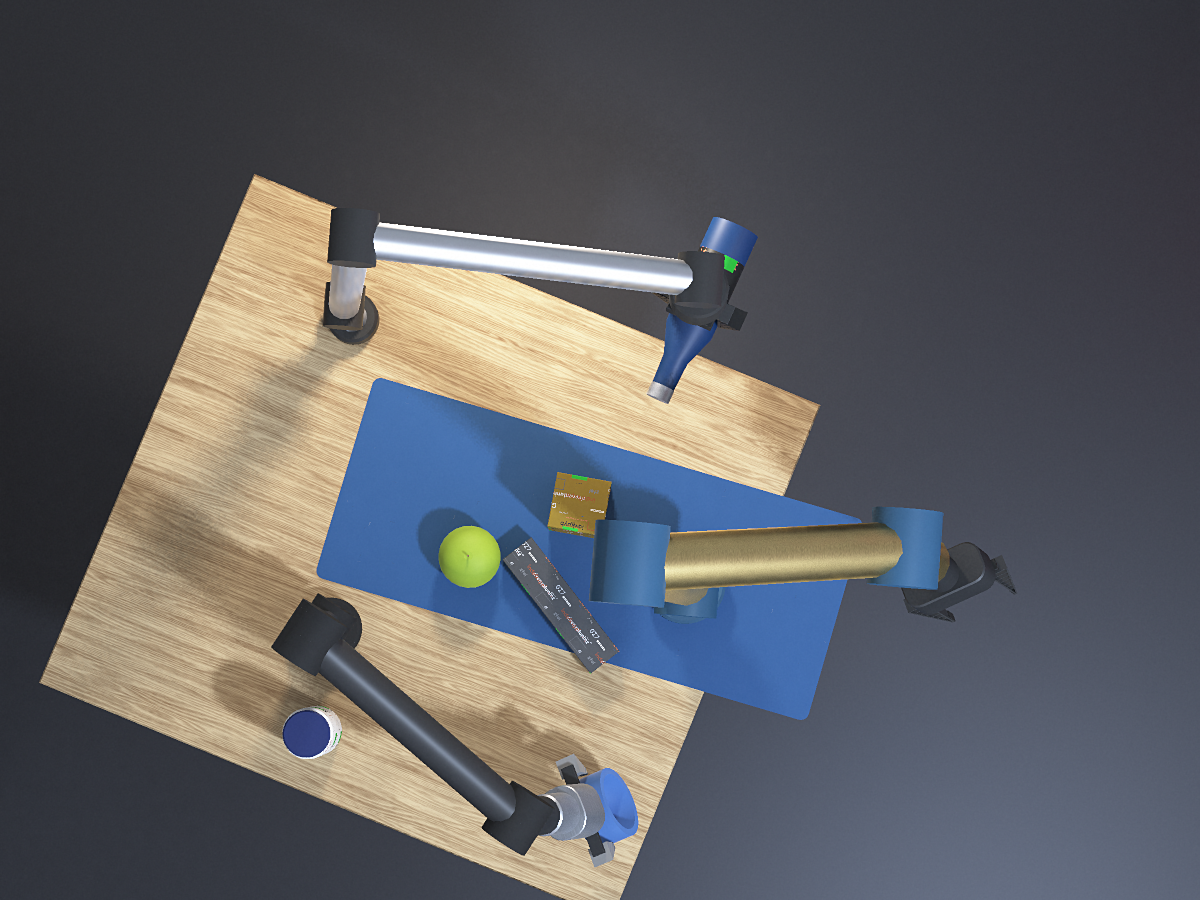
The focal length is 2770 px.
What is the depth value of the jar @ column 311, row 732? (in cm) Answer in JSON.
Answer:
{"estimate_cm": 355}
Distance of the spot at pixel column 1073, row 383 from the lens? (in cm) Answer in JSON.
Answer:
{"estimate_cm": 452}
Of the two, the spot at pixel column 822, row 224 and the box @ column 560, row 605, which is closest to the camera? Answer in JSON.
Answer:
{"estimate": "box @ column 560, row 605"}
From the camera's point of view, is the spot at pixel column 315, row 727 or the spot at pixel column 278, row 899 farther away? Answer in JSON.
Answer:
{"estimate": "spot at pixel column 278, row 899"}
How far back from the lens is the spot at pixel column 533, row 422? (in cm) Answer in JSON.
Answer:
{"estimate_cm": 373}
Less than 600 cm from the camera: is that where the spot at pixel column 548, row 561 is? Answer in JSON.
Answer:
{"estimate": true}
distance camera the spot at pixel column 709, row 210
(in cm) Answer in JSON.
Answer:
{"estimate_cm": 454}
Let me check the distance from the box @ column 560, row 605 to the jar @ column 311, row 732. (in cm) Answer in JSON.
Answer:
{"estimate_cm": 37}
